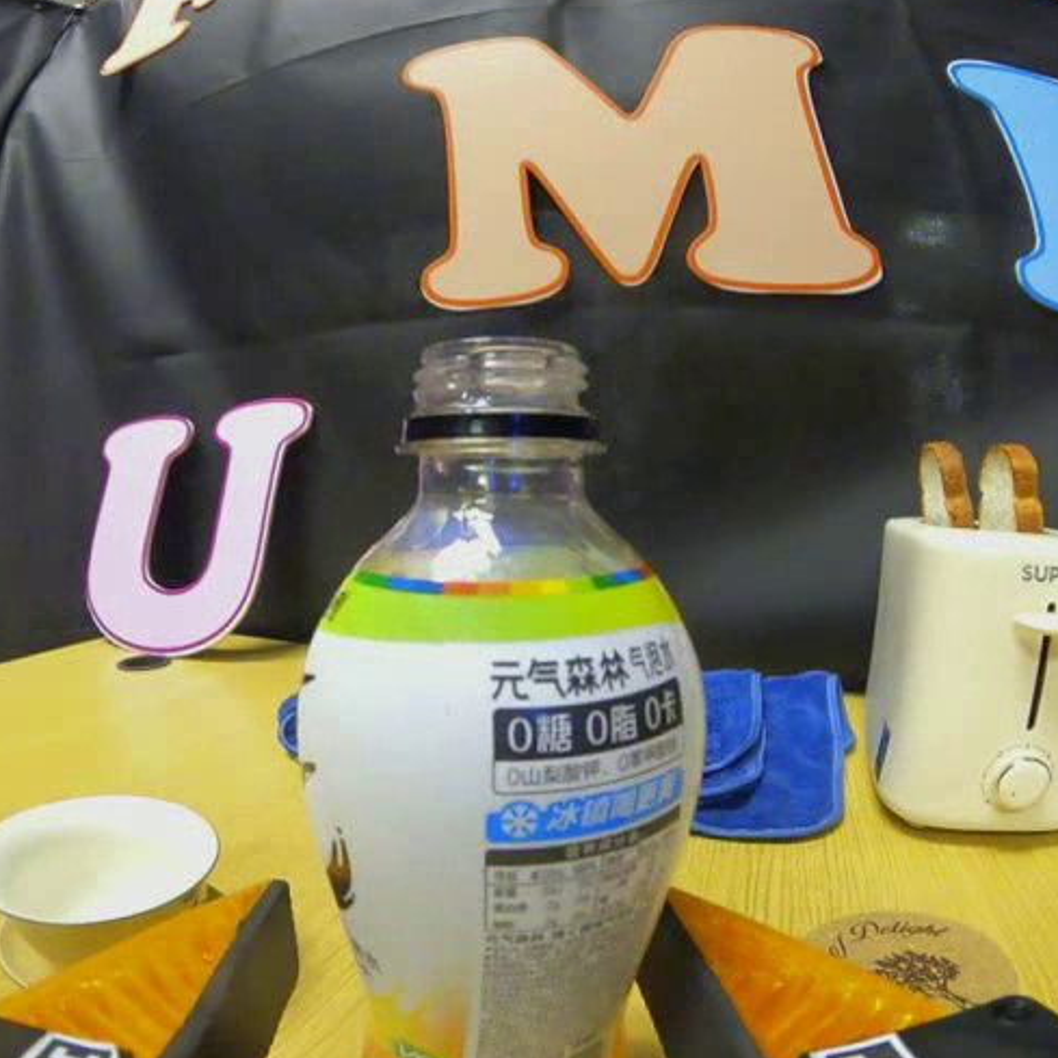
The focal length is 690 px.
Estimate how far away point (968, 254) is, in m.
0.402
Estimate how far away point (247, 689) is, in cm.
62.0
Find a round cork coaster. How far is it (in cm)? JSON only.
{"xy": [916, 948], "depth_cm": 20.4}
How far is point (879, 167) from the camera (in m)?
0.401
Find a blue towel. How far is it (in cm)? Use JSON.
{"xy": [790, 808], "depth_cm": 34.5}
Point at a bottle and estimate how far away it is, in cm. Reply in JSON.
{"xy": [503, 736], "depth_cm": 8.2}
